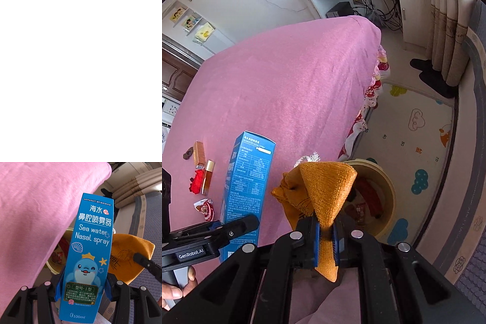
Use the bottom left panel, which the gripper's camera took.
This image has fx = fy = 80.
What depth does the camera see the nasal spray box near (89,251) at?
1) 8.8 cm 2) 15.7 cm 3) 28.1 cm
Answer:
1
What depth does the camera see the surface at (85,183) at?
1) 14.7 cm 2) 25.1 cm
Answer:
2
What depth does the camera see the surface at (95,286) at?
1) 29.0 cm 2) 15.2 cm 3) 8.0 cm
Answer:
3
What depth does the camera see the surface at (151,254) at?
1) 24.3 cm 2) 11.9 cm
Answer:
2
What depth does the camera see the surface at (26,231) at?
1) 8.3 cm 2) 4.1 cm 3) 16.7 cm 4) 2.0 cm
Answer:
3
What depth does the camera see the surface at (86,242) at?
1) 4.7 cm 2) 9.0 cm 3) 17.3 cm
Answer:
2
